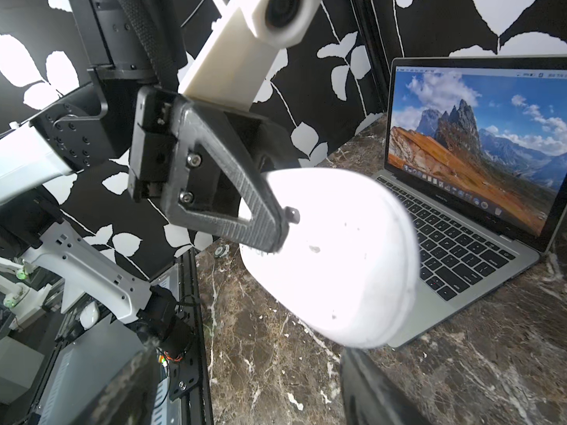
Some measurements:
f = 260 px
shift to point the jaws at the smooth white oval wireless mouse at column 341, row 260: Right: 3.0 centimetres / up: 3.7 centimetres.
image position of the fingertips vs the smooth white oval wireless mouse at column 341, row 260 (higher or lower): Lower.
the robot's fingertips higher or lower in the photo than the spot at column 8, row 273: Lower.
